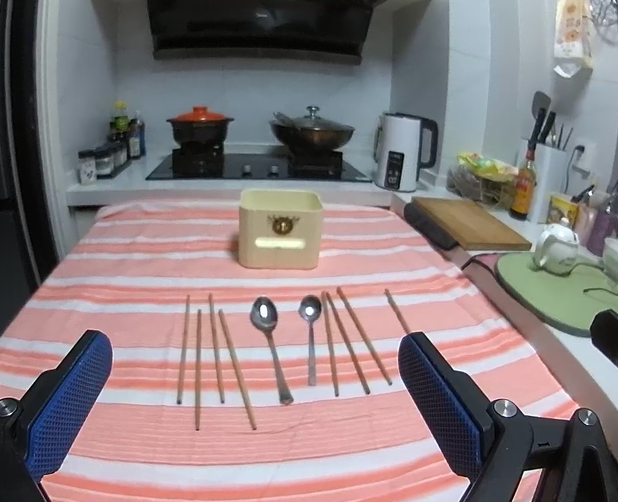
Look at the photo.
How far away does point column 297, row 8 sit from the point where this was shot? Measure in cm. 109.3
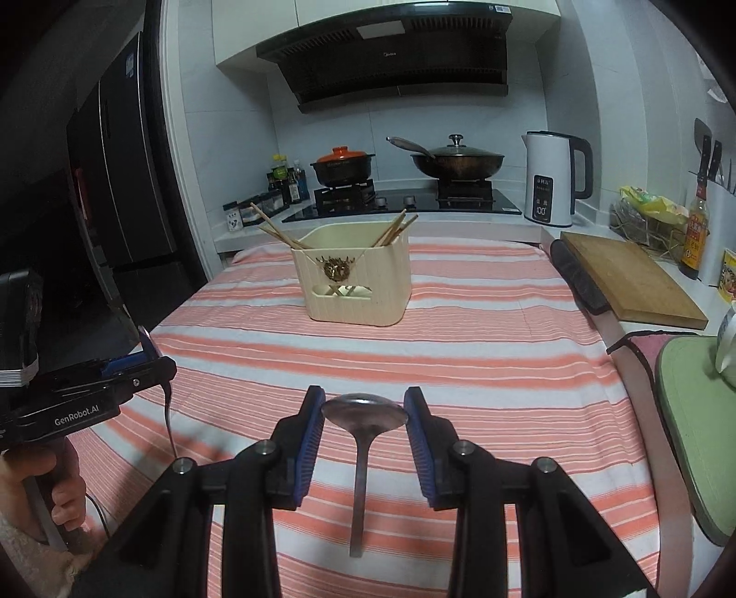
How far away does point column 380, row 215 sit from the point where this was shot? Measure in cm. 77.4
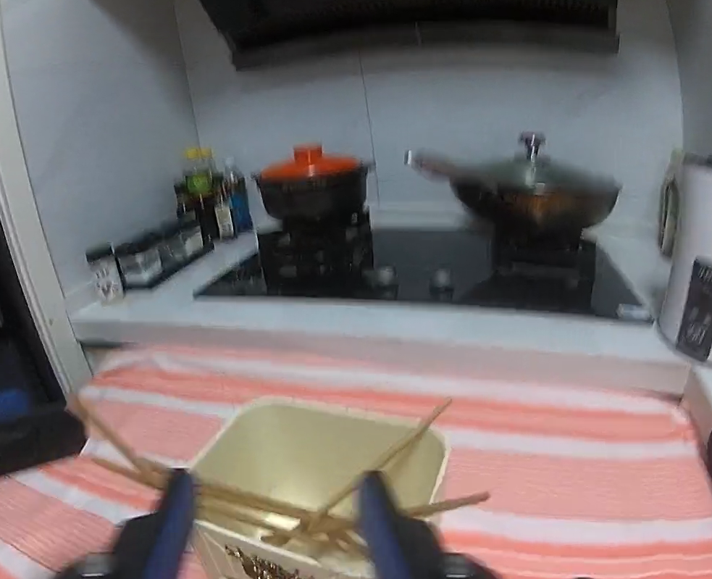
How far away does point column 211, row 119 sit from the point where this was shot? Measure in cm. 113.0
